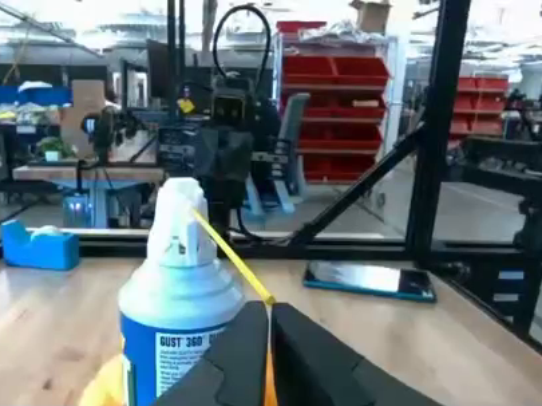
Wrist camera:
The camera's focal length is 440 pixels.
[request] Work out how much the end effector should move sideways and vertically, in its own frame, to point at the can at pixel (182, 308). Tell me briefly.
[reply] It's 3.2 centimeters to the left and 4.5 centimeters down.
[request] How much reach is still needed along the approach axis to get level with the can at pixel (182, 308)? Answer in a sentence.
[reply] The approach depth from the fingertips to the can at pixel (182, 308) is about 8.9 centimeters.
